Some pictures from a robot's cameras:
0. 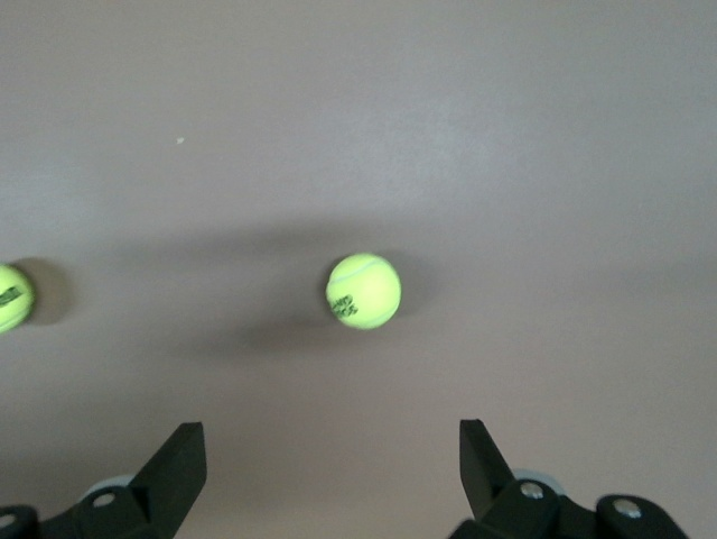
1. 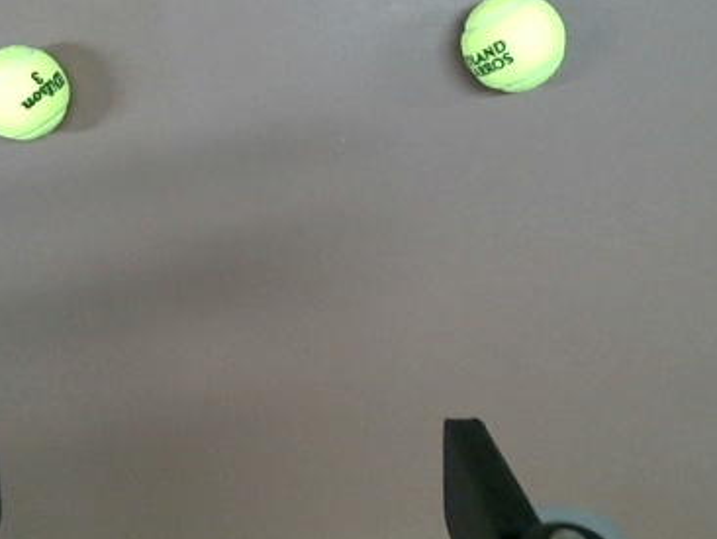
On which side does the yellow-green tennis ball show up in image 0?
left
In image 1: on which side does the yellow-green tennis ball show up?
right
